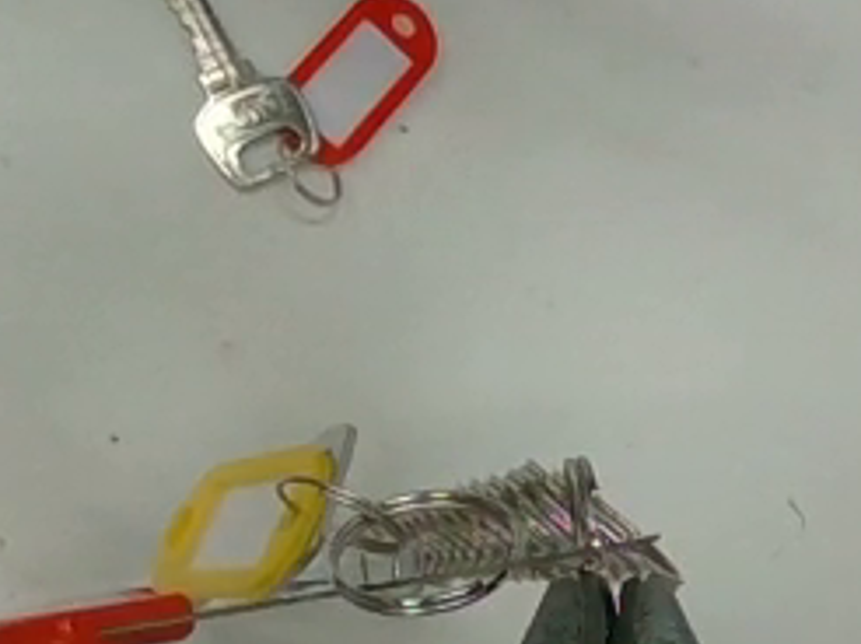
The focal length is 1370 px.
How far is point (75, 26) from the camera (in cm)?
27.3
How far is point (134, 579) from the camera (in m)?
0.269
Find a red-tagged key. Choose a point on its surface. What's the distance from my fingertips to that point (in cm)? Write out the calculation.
Where the fingertips would meet: pixel (616, 603), depth ≈ 14.9 cm
Red-tagged key: pixel (372, 57), depth ≈ 30.8 cm
Ahead = object depth - fingertip depth = 30.8 - 14.9 = 15.9 cm
Right of the fingertips ≈ -5.7 cm
Down from the fingertips ≈ -10.5 cm
Straight-line distance = sqrt(ahead^2 + right^2 + down^2) = sqrt(15.9^2 + (-5.7)^2 + (-10.5)^2) = 19.9 cm
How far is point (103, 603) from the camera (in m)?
0.265
